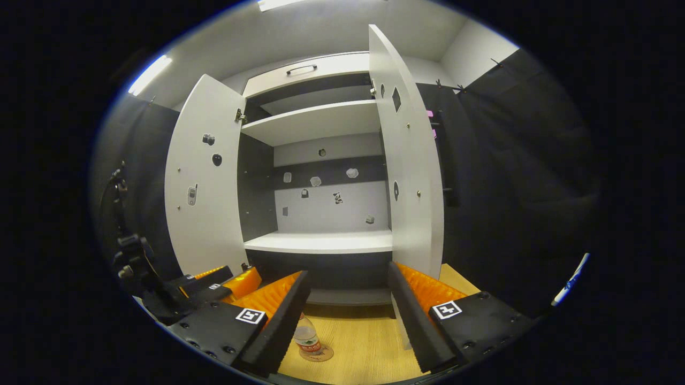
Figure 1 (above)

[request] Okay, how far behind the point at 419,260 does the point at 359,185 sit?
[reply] Close to 59.2 centimeters.
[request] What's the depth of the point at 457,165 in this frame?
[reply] Somewhere near 85.7 centimeters.
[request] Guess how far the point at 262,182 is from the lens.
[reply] 69.2 centimeters.
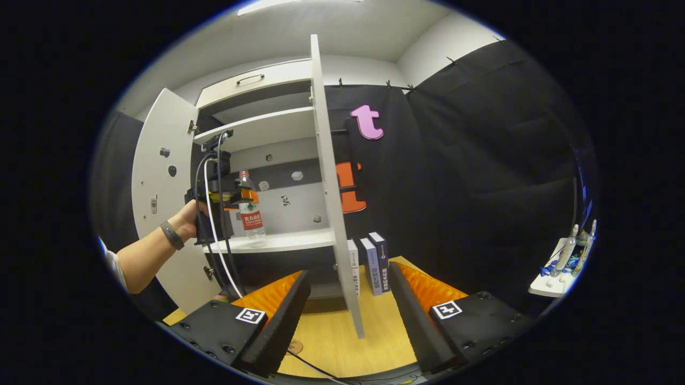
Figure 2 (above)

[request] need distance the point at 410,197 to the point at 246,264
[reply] Best guess: 106.4 centimeters.
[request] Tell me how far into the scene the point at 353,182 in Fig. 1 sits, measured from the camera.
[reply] It's 79.9 centimeters away.
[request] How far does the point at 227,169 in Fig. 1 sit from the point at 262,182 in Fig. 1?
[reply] The distance is about 23.7 centimeters.
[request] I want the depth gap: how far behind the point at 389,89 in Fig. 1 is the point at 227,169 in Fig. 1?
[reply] Estimated 20.2 centimeters.
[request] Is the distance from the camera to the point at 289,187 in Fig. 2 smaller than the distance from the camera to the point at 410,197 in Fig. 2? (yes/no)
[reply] Yes
